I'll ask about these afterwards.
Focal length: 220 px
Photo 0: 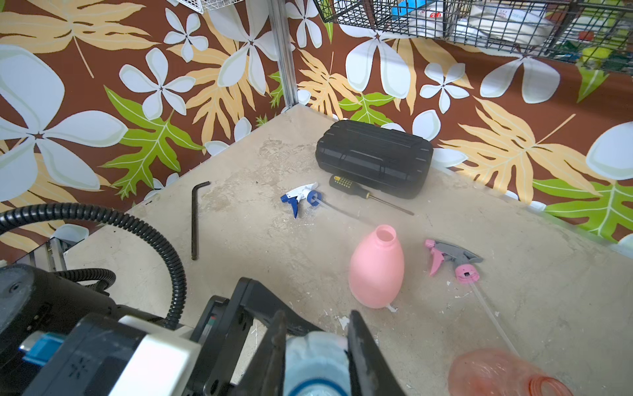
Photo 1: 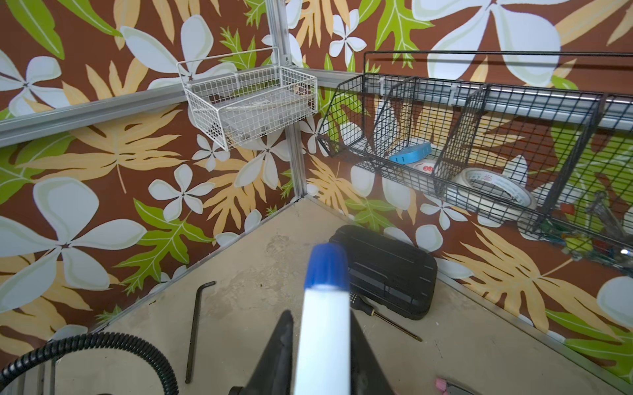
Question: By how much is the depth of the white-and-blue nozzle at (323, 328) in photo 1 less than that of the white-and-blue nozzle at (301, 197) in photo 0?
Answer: 429mm.

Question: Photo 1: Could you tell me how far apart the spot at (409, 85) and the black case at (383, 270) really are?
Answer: 344mm.

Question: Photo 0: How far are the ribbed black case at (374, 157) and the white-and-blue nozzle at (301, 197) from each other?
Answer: 177mm.

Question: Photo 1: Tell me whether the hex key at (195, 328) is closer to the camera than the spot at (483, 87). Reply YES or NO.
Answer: NO.

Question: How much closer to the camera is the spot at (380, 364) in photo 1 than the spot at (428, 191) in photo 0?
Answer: 82mm.

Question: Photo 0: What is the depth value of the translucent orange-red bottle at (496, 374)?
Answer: 231mm.

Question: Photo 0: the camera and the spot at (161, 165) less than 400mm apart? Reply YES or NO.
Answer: NO.

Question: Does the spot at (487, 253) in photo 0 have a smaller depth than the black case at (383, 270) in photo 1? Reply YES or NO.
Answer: YES.

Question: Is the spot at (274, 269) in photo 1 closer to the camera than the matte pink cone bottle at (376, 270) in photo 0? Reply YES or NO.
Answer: NO.

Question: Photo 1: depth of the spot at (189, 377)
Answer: 418mm.

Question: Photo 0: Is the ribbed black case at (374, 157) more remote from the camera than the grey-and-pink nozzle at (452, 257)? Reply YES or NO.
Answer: YES.

